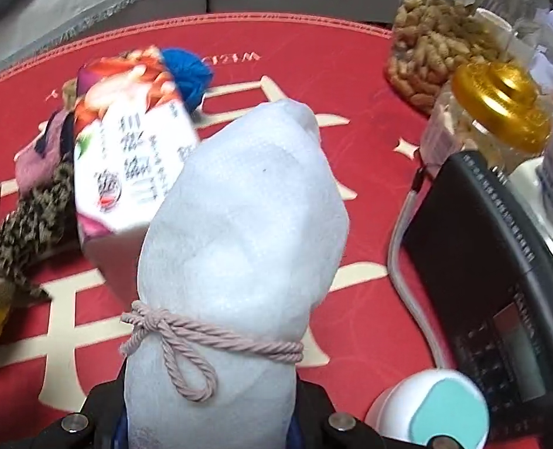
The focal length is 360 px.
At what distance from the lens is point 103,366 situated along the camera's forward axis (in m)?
0.177

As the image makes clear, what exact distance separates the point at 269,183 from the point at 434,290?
17.1cm

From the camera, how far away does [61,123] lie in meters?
0.216

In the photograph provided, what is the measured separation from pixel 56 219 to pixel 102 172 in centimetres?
6.8

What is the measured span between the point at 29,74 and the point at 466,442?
1.862 feet

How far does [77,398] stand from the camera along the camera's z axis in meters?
0.163

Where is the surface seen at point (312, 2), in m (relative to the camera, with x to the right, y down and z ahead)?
(0.157, -0.750, 1.049)

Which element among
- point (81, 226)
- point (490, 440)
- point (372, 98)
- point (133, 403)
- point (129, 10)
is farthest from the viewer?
point (129, 10)

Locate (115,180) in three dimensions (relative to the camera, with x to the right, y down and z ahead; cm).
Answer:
(-6.6, -2.0, 13.8)

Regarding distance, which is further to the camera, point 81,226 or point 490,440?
point 490,440

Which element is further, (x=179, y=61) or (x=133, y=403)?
(x=179, y=61)

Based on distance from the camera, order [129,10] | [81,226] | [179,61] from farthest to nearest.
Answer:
[129,10], [179,61], [81,226]

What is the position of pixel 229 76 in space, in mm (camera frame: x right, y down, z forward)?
(-43, -155, 352)

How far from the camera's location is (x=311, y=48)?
40.3 centimetres

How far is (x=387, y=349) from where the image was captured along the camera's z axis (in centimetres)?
19.9

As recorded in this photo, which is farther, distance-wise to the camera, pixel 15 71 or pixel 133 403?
pixel 15 71

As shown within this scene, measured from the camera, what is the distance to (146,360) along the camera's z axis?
0.242 ft

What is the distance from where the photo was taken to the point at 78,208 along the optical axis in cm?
12.9

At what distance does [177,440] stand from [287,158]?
0.237 feet

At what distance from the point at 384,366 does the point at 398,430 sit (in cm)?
6.2

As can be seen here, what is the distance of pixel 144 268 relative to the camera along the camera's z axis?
84 millimetres

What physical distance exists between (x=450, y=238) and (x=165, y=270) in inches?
6.52

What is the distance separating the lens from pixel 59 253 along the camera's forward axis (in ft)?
0.714
